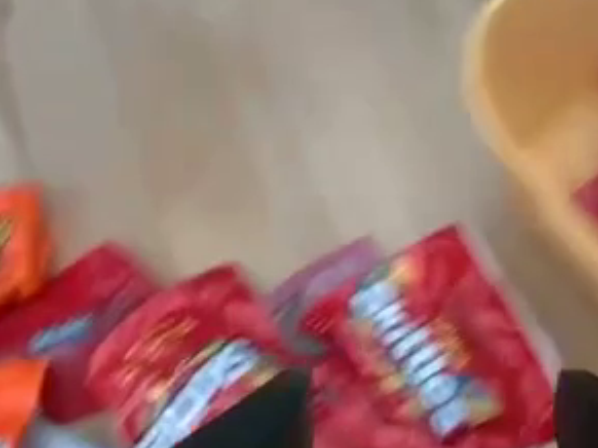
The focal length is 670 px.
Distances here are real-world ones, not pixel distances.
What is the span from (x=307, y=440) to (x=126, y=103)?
24.3cm

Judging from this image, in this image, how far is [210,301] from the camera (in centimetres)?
25.2

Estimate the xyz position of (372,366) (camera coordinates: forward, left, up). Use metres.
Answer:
(0.224, -0.025, -0.049)

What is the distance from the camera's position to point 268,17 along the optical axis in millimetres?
303

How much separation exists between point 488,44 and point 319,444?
0.136 metres

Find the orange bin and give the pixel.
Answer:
[520, 130]

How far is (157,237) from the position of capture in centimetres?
28.2

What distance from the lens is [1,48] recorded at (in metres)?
0.342

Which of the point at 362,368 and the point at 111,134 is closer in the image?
the point at 362,368

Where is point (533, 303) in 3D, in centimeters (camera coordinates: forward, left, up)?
(22.8, -8.3, -2.8)

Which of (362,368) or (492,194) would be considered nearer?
(362,368)

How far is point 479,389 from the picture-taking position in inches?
8.38

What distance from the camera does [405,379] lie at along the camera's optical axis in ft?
0.717

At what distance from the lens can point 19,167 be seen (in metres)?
0.314

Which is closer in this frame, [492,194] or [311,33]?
[492,194]

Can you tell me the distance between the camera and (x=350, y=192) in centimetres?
26.4

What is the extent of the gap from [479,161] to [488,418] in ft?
0.319

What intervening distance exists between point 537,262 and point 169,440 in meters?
0.143
